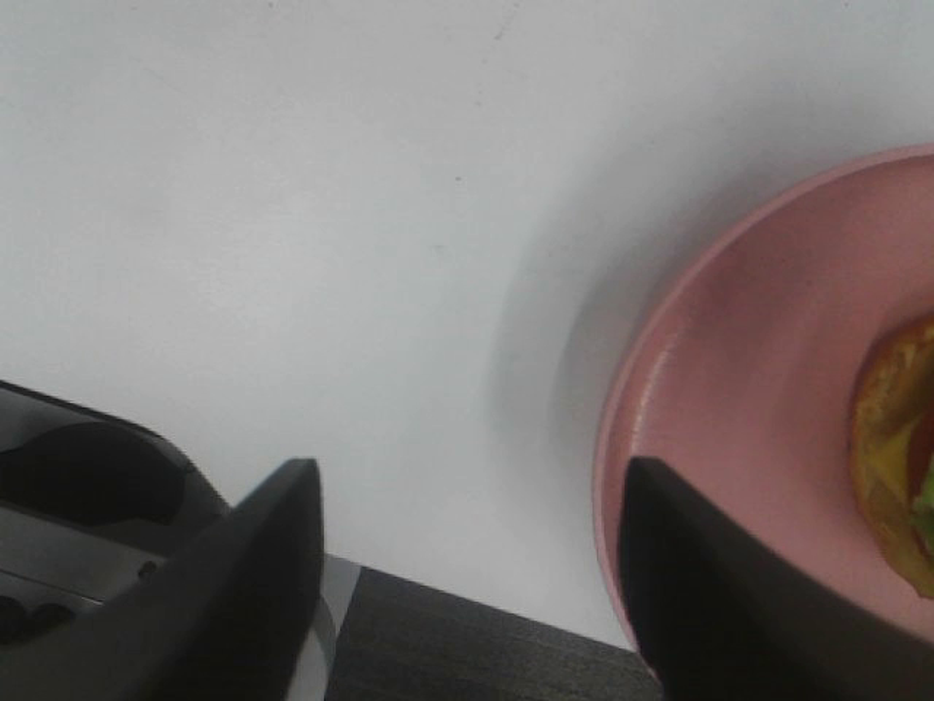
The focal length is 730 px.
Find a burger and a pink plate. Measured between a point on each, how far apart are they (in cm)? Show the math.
Burger: at (893, 454), depth ≈ 24.8 cm
Pink plate: at (730, 367), depth ≈ 25.3 cm
Offset across the image ≈ 6.0 cm
Depth offset = 25.3 - 24.8 = 0.5 cm
Distance = sqrt(offset across the image^2 + depth offset^2) = sqrt(6.0^2 + 0.5^2) = 6.0 cm
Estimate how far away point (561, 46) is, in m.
0.25
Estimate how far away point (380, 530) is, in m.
0.26
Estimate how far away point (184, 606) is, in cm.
7.4
